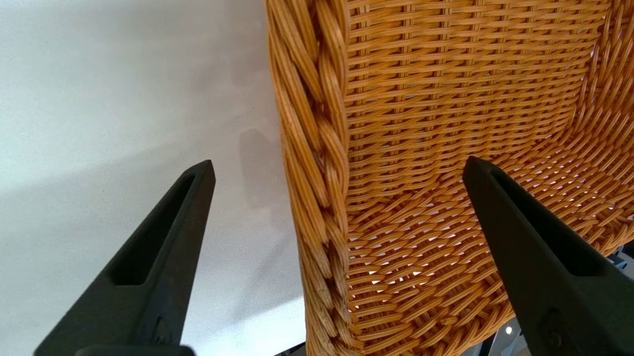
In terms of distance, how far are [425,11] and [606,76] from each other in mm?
164

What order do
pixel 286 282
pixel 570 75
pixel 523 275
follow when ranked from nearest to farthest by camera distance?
pixel 523 275 < pixel 286 282 < pixel 570 75

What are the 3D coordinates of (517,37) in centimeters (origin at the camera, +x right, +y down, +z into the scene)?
(11.6, -8.1, 20.8)

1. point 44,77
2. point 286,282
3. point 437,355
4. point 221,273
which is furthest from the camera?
point 286,282

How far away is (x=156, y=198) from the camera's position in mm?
152

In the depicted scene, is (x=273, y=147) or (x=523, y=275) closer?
(x=523, y=275)

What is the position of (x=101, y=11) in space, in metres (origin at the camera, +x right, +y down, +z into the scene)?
(-0.068, -0.053, 0.115)

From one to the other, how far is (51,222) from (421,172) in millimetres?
185

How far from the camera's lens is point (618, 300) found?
7.0 cm

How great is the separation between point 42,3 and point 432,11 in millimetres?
156

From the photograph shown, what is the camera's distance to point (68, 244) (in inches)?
5.58

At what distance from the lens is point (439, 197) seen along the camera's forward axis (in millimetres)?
224

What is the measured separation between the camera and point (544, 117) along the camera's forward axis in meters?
0.252

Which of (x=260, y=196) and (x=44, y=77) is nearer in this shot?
(x=44, y=77)

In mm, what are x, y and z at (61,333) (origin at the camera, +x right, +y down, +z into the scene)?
(-46, 28, 63)

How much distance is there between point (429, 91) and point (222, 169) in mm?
116

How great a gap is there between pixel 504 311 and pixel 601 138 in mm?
166

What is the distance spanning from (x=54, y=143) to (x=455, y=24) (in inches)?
7.25

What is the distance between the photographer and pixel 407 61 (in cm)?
18.0

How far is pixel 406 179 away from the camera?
21.7 cm

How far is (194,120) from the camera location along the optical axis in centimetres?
14.5

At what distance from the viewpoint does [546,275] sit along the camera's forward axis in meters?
0.082
